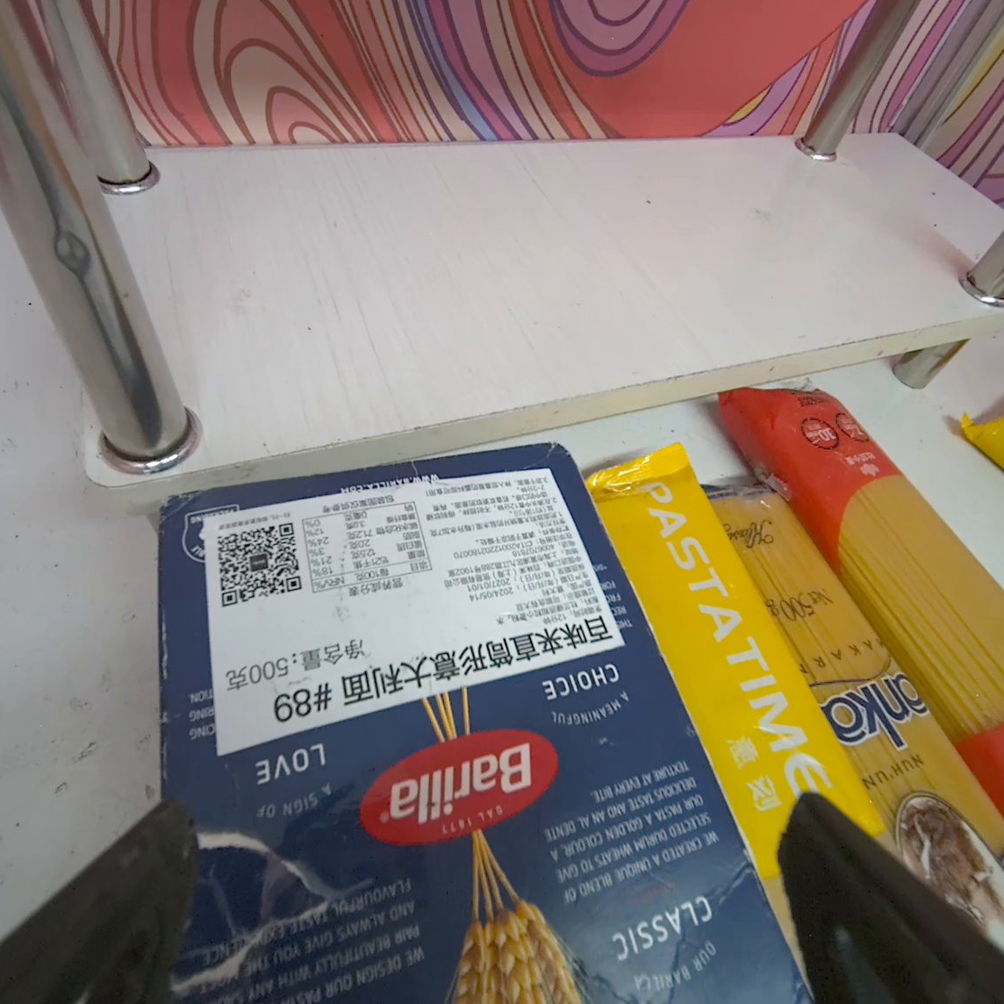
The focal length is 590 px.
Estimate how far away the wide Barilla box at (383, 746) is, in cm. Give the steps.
Actual size ≈ 14.2 cm
Opposite edges: (163, 752), (697, 739)
Size in pixels = √((697 − 163)² + (752 − 739)²) = 534 px
Distance = focal length × actual size / size in pixels = 590 × 14.2 / 534 = 15.7 cm
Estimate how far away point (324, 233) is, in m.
0.289
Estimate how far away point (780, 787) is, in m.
0.198
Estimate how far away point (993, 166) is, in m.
0.672
